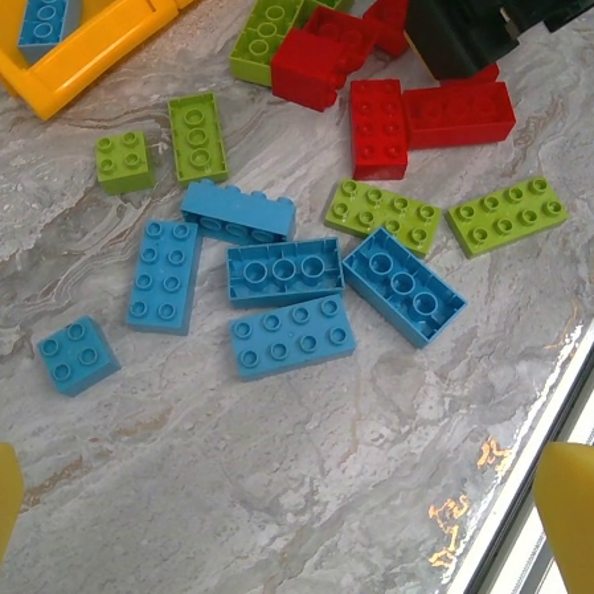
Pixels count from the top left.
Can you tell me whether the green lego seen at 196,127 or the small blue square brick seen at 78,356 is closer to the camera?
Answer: the small blue square brick
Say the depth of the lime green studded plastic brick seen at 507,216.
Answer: 305 mm
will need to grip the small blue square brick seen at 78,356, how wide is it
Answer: 33 mm
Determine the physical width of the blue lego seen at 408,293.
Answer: 35 mm
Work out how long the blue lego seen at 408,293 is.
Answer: 64 mm
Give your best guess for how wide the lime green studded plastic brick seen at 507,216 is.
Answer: 32 mm
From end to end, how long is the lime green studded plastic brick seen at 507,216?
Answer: 63 mm
